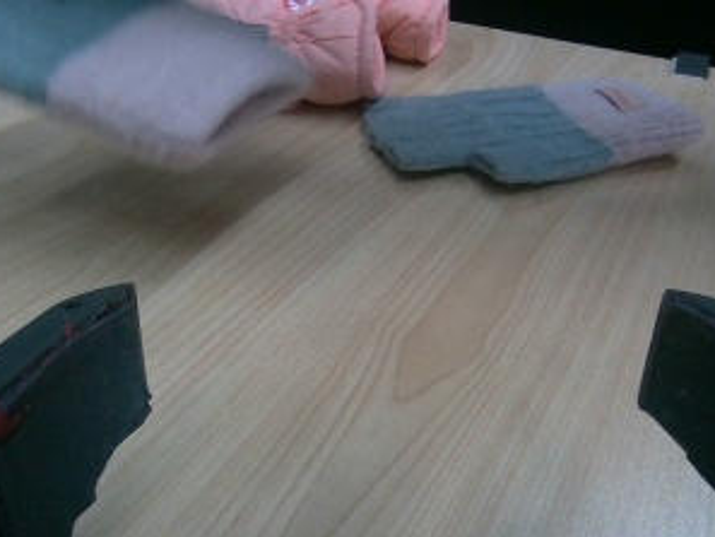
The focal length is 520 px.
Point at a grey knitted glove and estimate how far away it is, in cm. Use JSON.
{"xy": [545, 133], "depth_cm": 26.0}
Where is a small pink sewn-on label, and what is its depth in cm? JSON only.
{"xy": [622, 99], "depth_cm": 28.3}
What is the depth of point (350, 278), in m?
0.195
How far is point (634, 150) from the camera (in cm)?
25.4
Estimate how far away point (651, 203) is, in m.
0.235
